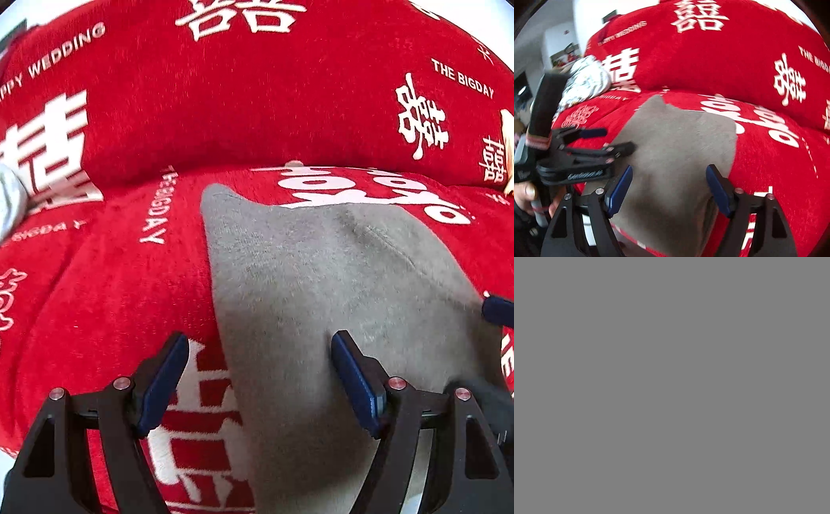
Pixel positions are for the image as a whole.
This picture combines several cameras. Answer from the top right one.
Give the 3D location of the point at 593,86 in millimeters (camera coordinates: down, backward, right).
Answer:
(-292, -593, -459)

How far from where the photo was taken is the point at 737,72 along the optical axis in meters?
0.35

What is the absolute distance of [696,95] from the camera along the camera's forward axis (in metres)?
0.47

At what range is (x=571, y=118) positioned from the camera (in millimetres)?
450

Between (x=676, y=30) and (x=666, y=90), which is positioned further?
(x=666, y=90)

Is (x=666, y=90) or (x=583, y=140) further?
(x=666, y=90)

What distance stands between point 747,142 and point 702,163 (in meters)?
0.15

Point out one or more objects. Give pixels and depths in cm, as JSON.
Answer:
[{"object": "grey garment", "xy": [678, 142], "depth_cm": 18.4}]

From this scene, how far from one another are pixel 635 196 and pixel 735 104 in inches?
17.08

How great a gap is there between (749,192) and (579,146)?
433 millimetres

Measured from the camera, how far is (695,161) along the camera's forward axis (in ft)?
0.49

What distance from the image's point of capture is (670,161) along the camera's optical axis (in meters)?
0.16

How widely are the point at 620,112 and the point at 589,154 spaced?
324 mm

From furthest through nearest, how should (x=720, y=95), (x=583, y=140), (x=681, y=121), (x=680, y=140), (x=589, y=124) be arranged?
1. (x=720, y=95)
2. (x=589, y=124)
3. (x=583, y=140)
4. (x=681, y=121)
5. (x=680, y=140)

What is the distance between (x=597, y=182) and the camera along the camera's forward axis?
15.0 cm

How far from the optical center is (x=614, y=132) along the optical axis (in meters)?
0.31

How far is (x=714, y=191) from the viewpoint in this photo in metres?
0.09

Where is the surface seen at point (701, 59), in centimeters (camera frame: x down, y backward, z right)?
(-29.1, -39.4, 12.8)
